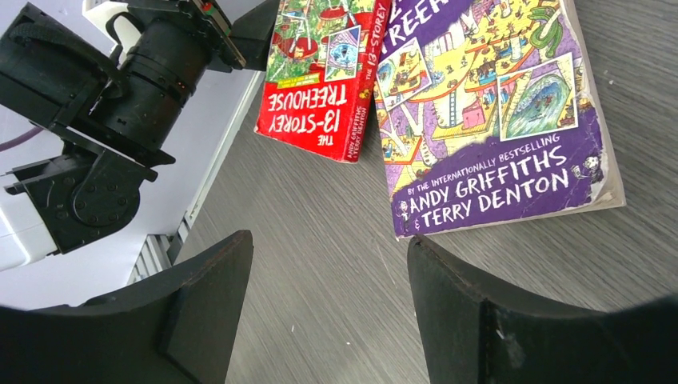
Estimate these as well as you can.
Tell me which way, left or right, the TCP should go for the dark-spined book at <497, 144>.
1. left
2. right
2.
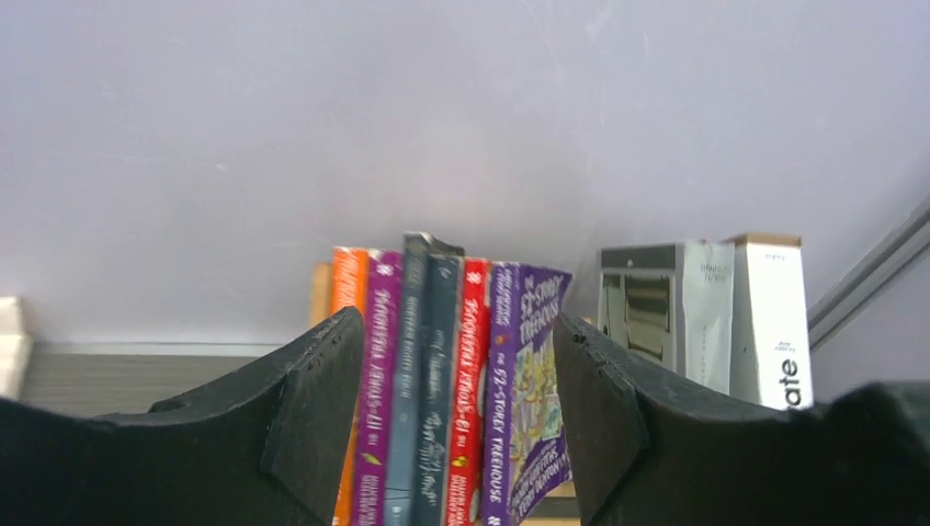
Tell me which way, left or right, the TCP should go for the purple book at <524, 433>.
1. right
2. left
1.
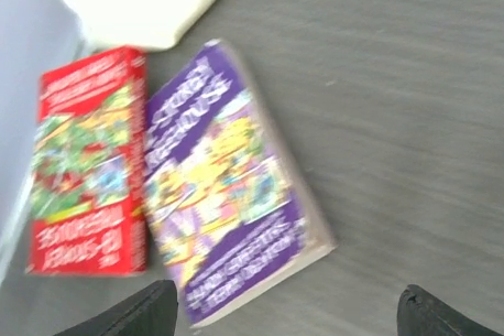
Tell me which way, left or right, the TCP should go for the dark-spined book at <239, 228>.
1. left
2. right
1.
